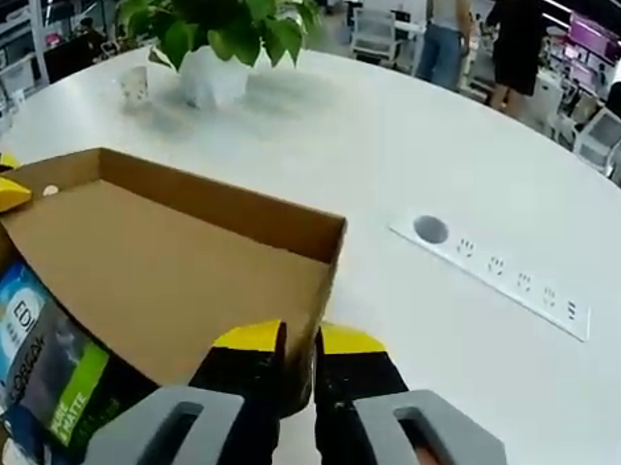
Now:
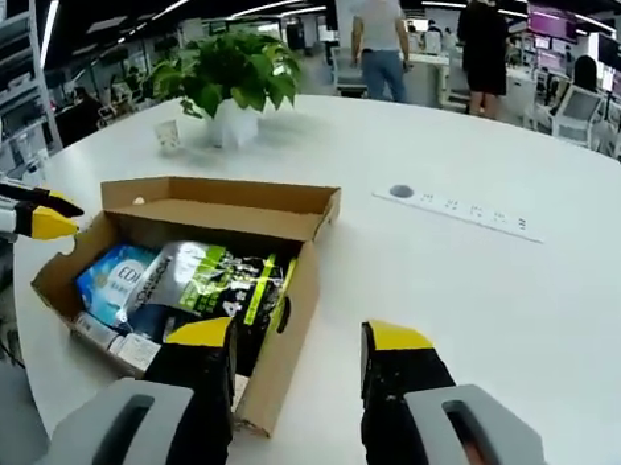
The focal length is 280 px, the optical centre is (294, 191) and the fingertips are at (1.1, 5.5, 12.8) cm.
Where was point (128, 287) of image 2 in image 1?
[20, 337]
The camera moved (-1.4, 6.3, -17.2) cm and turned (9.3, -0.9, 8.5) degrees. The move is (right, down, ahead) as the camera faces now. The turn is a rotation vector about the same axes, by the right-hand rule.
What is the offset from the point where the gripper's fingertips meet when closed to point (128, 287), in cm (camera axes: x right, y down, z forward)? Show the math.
In image 1: (20, 337)
Lens distortion: too large to triangulate
Depth by eye ≈ 27.5 cm
Right of the camera ≈ -19.6 cm
Down from the camera ≈ 11.3 cm
Offset = (right, down, depth) - fingertips = (-19.6, 11.3, 27.5) - (1.1, 5.5, 12.8) = (-20.7, 5.8, 14.7) cm
Between the fingers? no
